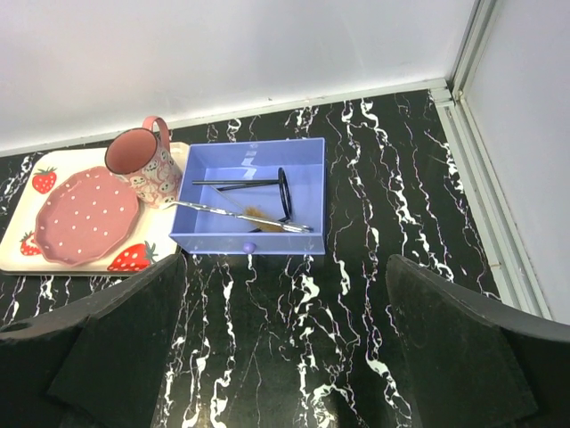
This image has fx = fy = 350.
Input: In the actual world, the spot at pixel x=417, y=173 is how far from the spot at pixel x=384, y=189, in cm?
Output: 6.2
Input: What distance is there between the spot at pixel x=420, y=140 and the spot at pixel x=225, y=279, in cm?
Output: 40.3
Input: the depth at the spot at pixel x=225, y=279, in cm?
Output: 54.3
